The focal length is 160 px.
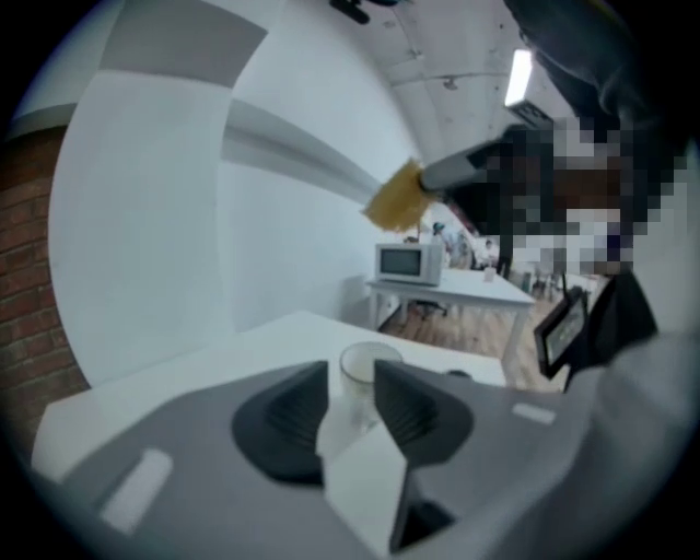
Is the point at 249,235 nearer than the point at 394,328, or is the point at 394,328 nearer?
the point at 249,235

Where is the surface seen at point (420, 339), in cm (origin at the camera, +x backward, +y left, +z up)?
(-181.0, -82.6, -72.7)

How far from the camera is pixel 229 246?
0.51 metres

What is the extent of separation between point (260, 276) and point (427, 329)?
2080 millimetres

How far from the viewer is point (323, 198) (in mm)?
869

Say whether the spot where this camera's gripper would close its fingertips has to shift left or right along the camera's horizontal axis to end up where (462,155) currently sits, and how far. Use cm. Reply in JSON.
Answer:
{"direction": "right", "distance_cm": 9.9}

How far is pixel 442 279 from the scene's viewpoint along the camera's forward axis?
110.0 centimetres

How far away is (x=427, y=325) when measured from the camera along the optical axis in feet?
7.03

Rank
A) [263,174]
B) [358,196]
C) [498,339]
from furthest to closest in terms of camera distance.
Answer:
[498,339] → [358,196] → [263,174]

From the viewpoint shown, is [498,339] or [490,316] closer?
[498,339]

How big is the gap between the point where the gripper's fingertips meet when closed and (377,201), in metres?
0.15

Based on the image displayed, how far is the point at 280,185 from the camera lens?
0.64 meters

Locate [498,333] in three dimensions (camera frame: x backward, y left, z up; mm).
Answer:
(-1735, -1992, -739)

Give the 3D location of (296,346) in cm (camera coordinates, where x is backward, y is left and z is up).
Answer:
(-35.6, 12.5, -15.7)

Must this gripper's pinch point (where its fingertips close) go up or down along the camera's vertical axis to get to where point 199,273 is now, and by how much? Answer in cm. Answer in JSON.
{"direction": "up", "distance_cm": 6.4}

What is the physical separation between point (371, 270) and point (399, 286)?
531 mm

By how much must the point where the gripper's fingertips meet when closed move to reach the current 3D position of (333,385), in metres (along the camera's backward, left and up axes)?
(-0.136, 0.038, -0.125)

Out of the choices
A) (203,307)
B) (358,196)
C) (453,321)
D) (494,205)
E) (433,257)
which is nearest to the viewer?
(494,205)

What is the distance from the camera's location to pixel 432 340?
1767mm

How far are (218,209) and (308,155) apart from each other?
533mm

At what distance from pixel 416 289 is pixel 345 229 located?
1.943ft

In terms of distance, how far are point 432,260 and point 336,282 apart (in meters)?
0.60

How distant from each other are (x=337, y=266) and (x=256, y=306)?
0.56m

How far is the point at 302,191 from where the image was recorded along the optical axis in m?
0.75

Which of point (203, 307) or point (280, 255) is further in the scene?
point (280, 255)

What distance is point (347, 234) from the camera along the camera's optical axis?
109.8cm

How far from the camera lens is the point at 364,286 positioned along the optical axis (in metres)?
1.38
